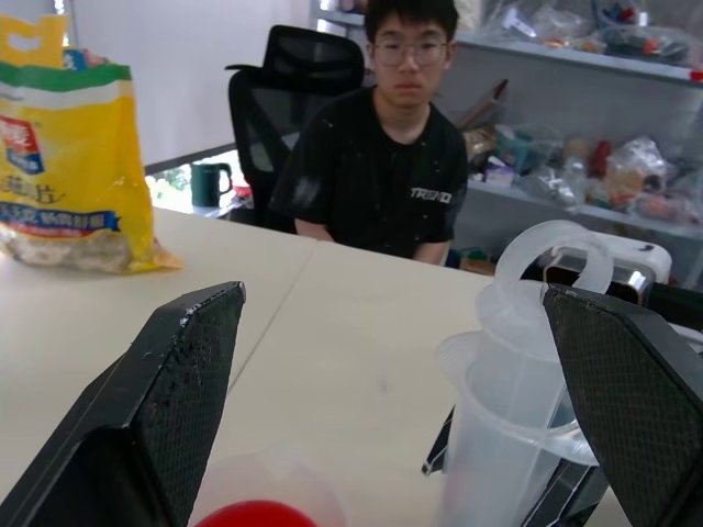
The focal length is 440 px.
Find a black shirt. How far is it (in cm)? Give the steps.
Pixel: (387, 197)
Opposite edges: (294, 148), (464, 197)
Apparent span = √((464 − 294)² + (197 − 148)²) = 177 px
True span ≈ 43.1 cm
Distance = focal length × true span ÷ apparent span = 440 × 43.1 ÷ 177 = 107.1 cm
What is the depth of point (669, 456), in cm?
6.3
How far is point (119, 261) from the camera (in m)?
0.526
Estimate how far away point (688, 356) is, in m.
0.067
